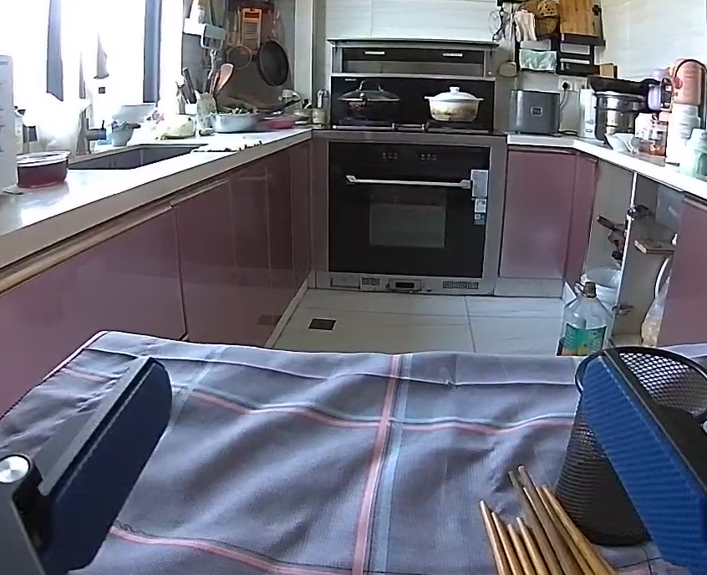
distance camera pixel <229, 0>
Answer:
Roughly 2354 millimetres.
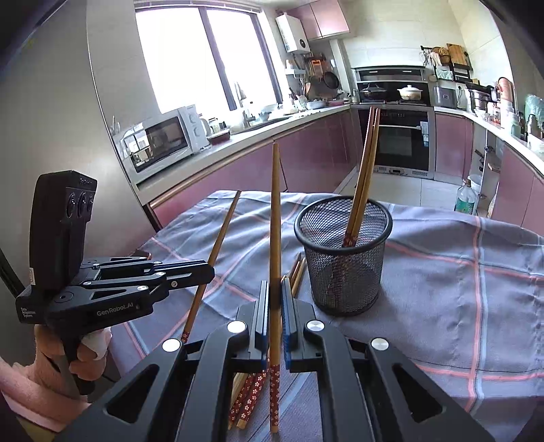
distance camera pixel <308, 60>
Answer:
Roughly 1879 millimetres.
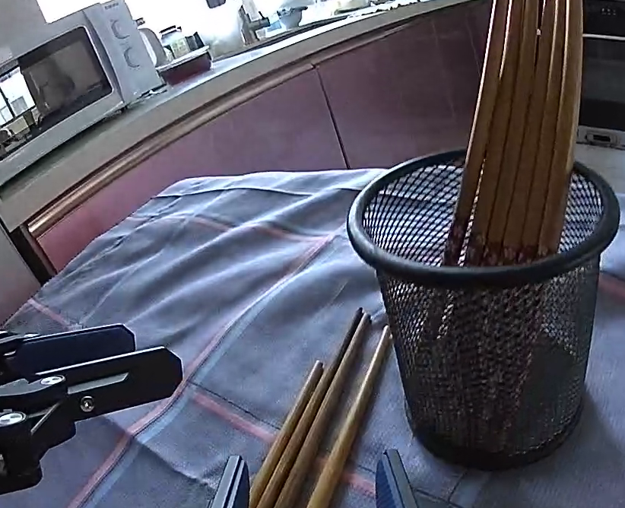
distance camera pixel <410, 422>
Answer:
Roughly 188 millimetres.
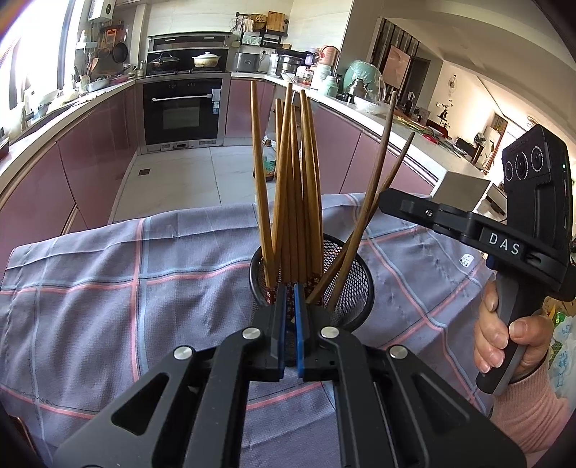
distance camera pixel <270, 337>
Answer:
Roughly 81 millimetres.
